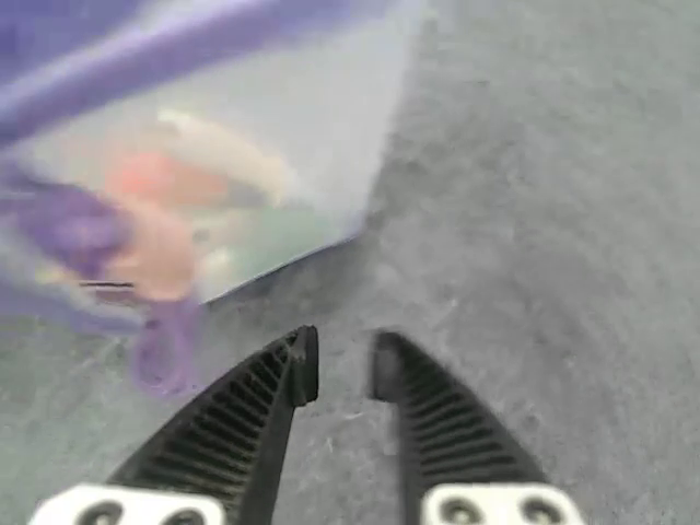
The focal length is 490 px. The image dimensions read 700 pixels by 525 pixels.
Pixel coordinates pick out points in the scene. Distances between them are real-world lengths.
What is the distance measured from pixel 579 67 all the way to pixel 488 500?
12.71 inches

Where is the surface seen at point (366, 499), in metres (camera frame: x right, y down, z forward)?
(0.004, 0.133, 0.278)

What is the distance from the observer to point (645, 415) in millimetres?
318

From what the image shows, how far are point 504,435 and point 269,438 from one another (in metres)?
0.04

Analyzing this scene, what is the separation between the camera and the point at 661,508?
0.32m

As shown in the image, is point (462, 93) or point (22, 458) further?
point (462, 93)

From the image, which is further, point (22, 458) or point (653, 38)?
point (653, 38)

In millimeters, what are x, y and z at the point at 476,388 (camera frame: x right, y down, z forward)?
(70, 75, 296)

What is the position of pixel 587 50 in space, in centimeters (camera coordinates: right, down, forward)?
(15.0, -14.0, 32.7)

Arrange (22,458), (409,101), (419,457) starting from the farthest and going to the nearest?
(409,101)
(22,458)
(419,457)

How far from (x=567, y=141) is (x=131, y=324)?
282mm

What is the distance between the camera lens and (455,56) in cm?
30.7

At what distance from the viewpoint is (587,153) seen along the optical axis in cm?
32.2

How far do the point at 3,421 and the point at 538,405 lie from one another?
0.29 m

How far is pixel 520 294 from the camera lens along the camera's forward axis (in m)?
0.31

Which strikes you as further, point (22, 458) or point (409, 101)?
point (409, 101)

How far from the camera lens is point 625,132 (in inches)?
12.94

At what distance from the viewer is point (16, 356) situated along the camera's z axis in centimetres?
24.8

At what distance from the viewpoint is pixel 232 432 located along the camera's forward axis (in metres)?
0.09

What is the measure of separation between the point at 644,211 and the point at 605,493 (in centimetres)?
18.2

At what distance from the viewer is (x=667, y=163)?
33.4cm

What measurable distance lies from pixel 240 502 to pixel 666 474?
338mm

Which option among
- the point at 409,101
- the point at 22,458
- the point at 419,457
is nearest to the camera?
the point at 419,457
